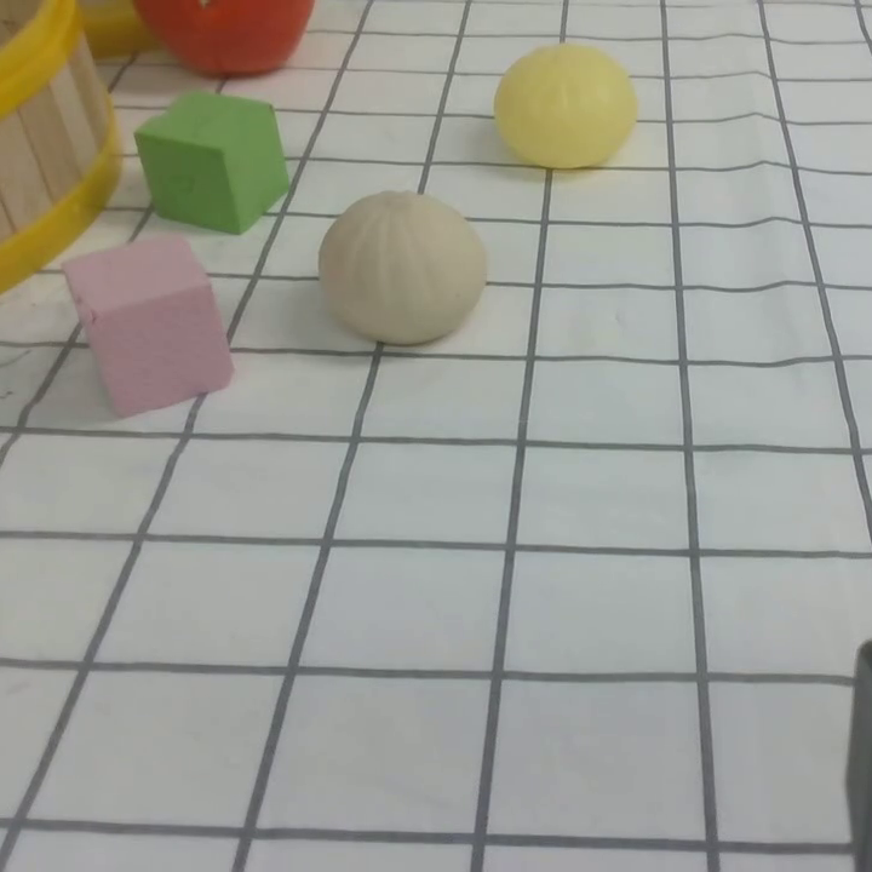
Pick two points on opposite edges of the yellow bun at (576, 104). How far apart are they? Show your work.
Real size ≈ 5.3 cm
Edge pixels: (496, 118), (634, 95)
Size in pixels = sqrt((634 - 496)^2 + (118 - 95)^2) = 140 px
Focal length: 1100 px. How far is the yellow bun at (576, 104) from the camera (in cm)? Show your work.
Distance from the camera = focal length * real size / size in pixels = 1100 * 5.3 / 140 = 41.6 cm
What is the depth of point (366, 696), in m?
0.255
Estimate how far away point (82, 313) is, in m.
0.302
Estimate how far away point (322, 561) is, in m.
0.284
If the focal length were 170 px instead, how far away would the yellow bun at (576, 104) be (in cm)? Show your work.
Distance from the camera = focal length * real size / size in pixels = 170 * 5.3 / 140 = 6.4 cm
